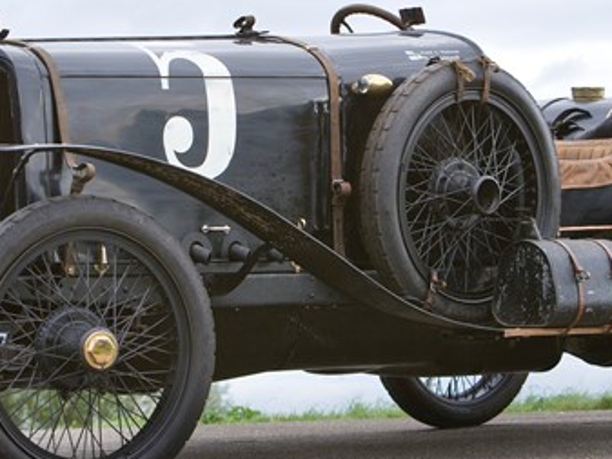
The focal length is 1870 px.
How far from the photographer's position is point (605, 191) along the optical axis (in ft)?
29.2

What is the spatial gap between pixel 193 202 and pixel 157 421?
3.67 ft

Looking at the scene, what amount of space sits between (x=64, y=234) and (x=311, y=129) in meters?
1.63

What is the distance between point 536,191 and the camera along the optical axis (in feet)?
26.3

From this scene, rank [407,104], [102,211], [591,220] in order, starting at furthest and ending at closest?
[591,220], [407,104], [102,211]

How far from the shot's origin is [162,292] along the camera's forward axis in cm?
651

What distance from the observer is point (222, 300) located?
7.17 metres

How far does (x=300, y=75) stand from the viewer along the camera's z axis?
7644 mm

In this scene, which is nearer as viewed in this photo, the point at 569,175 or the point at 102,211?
the point at 102,211

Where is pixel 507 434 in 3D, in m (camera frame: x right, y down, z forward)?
(0.95, 0.97, 8.94)

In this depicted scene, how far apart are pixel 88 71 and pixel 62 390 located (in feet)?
4.46

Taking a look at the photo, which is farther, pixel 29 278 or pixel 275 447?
pixel 275 447

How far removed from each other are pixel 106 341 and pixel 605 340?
2.78m

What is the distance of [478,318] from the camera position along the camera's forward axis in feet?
25.8

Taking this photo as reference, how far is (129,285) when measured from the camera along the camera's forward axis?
6.57 meters

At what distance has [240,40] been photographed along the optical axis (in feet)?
25.7

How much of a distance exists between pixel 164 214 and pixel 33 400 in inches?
41.6

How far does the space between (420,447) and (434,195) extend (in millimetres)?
1228

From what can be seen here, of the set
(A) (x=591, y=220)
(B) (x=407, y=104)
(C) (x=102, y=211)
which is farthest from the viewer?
(A) (x=591, y=220)

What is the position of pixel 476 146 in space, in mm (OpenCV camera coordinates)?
(720, -353, 7904)

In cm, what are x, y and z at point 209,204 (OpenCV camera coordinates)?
(-36, -9, 693)

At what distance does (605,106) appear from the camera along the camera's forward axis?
9.26 metres
